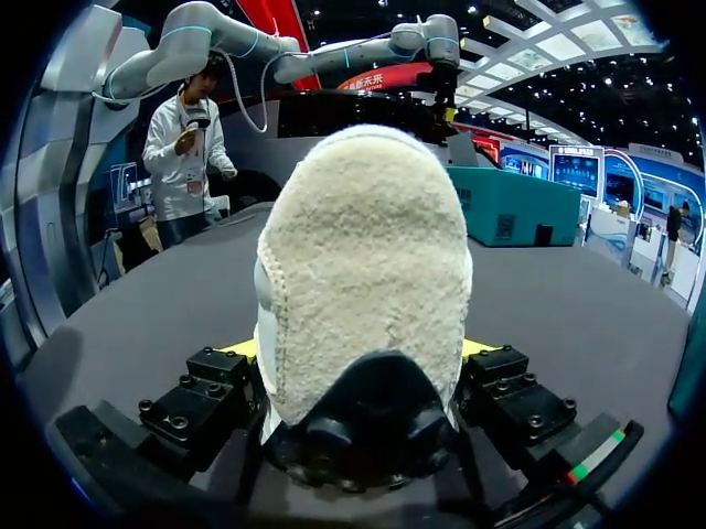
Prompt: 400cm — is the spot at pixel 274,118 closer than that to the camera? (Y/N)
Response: Y.

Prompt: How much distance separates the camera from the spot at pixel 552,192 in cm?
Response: 34.3

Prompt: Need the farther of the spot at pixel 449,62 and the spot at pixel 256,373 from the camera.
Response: spot at pixel 449,62

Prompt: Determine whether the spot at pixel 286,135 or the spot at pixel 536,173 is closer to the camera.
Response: spot at pixel 286,135

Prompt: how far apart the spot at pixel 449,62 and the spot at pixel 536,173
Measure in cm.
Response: 668.7

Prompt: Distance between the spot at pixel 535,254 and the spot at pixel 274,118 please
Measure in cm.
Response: 278.5

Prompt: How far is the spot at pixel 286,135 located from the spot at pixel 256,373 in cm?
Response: 276.3

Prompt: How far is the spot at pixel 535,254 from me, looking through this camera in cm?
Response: 34.2

